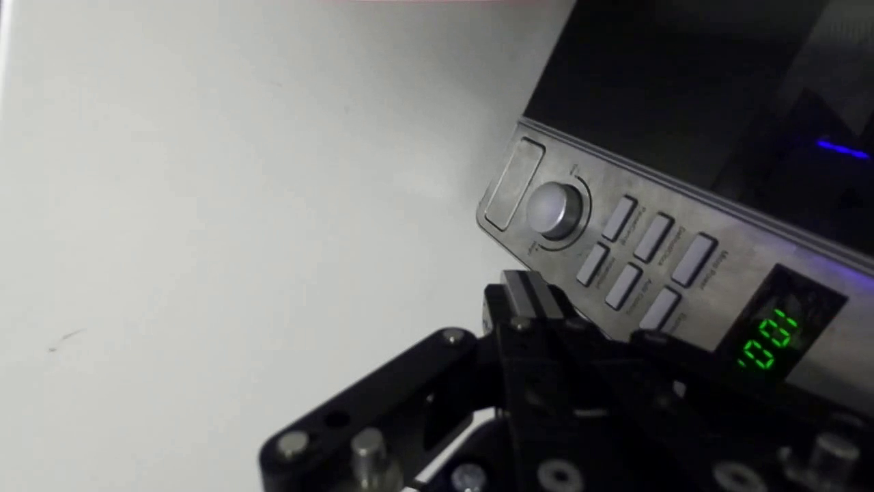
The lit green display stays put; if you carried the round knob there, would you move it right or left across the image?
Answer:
right
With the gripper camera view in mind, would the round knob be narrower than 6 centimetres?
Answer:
yes
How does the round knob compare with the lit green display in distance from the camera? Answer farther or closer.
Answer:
farther
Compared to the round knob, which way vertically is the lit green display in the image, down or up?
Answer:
down
